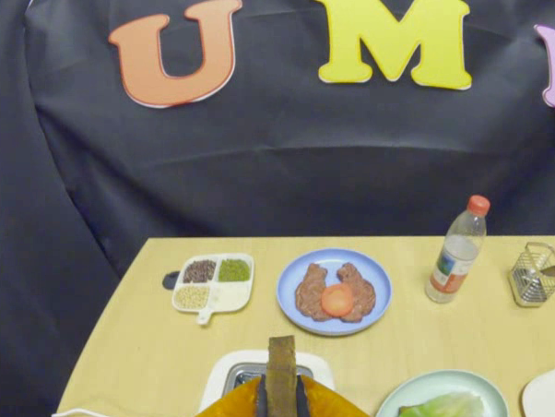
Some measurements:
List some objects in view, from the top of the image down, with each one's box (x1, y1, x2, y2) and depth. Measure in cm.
plastic bottle: [425, 195, 490, 304], 39.5 cm
blue plate: [278, 248, 392, 336], 58.8 cm
white divided tray: [171, 254, 254, 325], 52.4 cm
brown meat patty: [337, 263, 376, 323], 50.8 cm
brown meat patty: [295, 263, 331, 322], 51.7 cm
tomato slice: [321, 283, 354, 317], 49.0 cm

